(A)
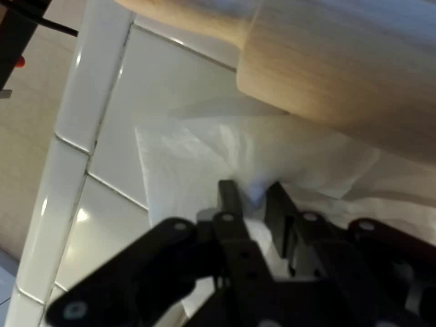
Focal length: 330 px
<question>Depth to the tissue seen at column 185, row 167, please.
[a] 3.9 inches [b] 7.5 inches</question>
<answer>b</answer>
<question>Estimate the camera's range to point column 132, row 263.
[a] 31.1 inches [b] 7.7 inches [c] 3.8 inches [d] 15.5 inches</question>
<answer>c</answer>
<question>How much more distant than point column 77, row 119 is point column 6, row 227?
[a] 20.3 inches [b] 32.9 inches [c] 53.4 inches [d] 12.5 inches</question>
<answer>c</answer>
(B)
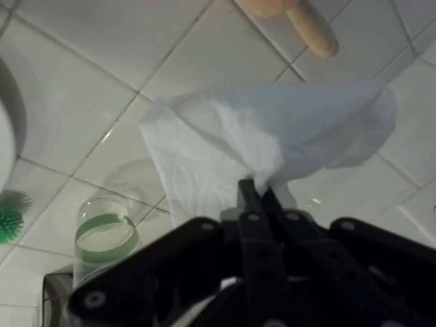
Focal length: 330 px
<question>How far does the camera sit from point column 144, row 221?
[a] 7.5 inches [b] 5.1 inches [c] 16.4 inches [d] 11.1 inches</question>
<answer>c</answer>
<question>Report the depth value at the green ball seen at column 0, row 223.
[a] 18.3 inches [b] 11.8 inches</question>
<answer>b</answer>
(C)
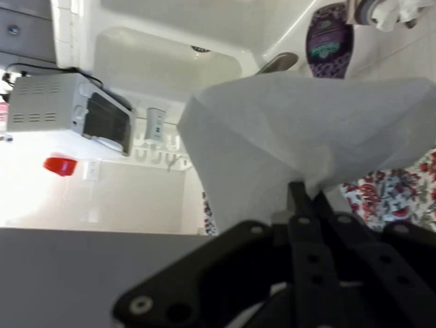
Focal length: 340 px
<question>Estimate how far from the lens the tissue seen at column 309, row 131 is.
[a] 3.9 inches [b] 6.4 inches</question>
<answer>b</answer>
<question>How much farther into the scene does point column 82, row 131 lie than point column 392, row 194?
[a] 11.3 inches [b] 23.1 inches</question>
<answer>b</answer>
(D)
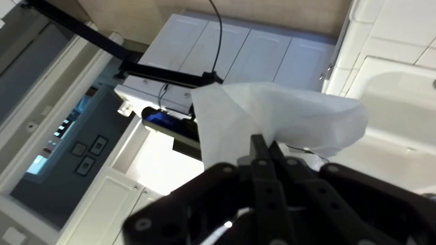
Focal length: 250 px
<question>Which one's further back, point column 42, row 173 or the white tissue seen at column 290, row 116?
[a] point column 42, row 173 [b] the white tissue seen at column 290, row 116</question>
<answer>a</answer>
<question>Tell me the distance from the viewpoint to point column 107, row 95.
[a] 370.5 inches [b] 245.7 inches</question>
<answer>b</answer>
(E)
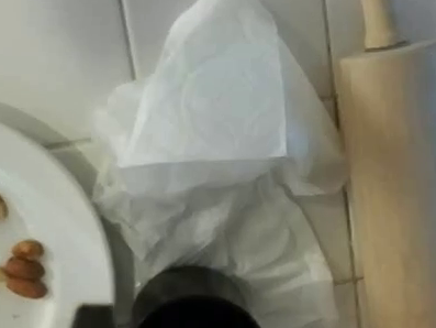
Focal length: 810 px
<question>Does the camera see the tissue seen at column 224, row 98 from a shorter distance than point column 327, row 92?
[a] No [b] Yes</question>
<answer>b</answer>
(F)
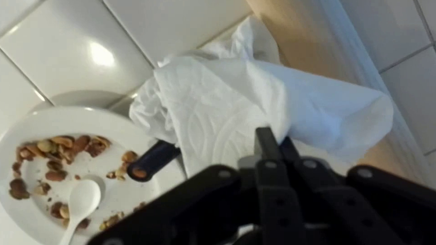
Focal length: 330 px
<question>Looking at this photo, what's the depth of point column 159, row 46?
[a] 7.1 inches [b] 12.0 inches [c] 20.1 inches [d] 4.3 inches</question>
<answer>b</answer>
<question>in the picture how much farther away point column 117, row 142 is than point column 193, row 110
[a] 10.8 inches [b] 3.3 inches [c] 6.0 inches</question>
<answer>c</answer>
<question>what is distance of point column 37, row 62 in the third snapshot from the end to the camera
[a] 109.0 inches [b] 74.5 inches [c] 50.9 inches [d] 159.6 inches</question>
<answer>d</answer>
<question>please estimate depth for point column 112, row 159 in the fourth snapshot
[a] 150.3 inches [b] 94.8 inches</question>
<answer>b</answer>
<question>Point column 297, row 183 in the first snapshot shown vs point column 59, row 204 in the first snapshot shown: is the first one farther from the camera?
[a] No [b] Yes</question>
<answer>a</answer>
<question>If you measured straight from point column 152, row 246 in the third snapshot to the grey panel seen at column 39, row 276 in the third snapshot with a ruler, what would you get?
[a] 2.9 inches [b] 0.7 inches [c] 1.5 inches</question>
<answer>a</answer>
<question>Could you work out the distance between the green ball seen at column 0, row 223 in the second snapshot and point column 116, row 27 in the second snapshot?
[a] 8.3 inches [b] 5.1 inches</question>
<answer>a</answer>
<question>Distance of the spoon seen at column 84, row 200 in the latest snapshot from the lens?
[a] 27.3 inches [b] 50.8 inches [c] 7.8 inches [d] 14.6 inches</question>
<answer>d</answer>
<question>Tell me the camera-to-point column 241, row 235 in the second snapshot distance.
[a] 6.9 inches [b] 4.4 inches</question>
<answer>b</answer>
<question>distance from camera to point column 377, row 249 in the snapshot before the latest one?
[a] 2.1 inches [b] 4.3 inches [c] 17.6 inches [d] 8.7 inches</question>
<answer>c</answer>
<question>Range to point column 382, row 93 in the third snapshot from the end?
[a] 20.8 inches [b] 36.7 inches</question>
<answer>b</answer>
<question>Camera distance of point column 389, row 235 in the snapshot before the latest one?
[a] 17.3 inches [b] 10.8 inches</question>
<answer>a</answer>
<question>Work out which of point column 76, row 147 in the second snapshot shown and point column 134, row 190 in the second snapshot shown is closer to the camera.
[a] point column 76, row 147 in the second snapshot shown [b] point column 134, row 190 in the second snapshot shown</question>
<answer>a</answer>
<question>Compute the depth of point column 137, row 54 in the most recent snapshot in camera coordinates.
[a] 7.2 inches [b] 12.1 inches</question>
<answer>b</answer>
